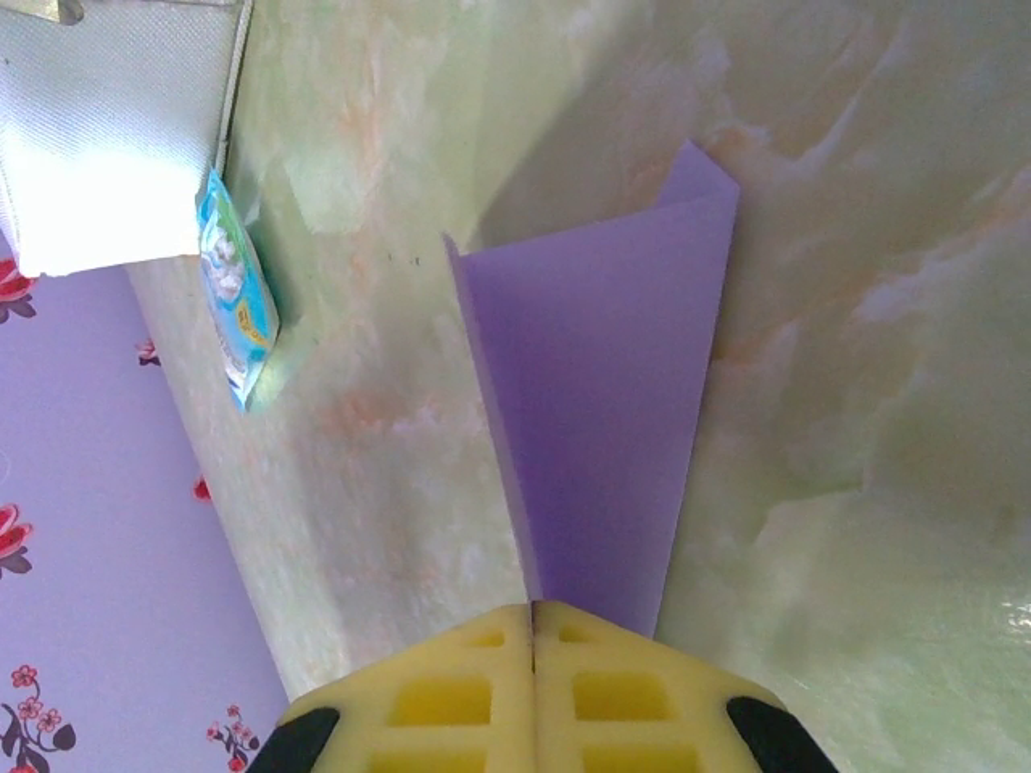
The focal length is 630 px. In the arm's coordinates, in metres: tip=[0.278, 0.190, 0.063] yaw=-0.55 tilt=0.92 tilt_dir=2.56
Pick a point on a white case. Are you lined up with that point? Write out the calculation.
White case: at (97, 129)
Spot straight below the gripper: (737, 508)
Offset right in the image ≈ -0.256 m
Offset up in the image ≈ 0.071 m
Image right, in the arm's axes = (cos(yaw), sin(yaw)) = (cos(-0.55), sin(-0.55)) = (0.853, -0.523)
Image up, in the arm's axes = (-sin(yaw), cos(yaw)) = (0.523, 0.853)
Move = offset right * image right + offset up * image up = -0.256 * (0.853, -0.523) + 0.071 * (0.523, 0.853) = (-0.181, 0.194) m
New position = tip + move = (0.278, 0.190) + (-0.181, 0.194) = (0.097, 0.384) m
Distance to move = sqrt((-0.181)^2 + 0.194^2) = 0.265 m
Lined up (within 0.02 m)? 0.265 >= 0.02, so no
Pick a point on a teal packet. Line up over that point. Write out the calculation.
Teal packet: at (239, 298)
Spot straight below the gripper: (737, 508)
Offset right in the image ≈ -0.239 m
Offset up in the image ≈ -0.001 m
Image right, in the arm's axes = (cos(yaw), sin(yaw)) = (cos(-0.55), sin(-0.55)) = (0.853, -0.523)
Image up, in the arm's axes = (-sin(yaw), cos(yaw)) = (0.523, 0.853)
Move = offset right * image right + offset up * image up = -0.239 * (0.853, -0.523) + (-0.001) * (0.523, 0.853) = (-0.204, 0.124) m
New position = tip + move = (0.278, 0.190) + (-0.204, 0.124) = (0.074, 0.314) m
Distance to move = sqrt((-0.204)^2 + 0.124^2) = 0.239 m
Lined up before the move (within 0.02 m)? 0.239 >= 0.02, so no
